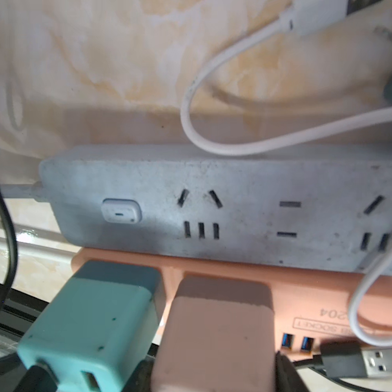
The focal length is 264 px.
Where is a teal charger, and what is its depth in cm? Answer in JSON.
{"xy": [93, 320], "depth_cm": 10.2}
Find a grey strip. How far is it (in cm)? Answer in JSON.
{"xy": [248, 181], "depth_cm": 10.1}
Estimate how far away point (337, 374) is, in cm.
11.7
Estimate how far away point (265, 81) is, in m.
0.108
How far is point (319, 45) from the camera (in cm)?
9.9
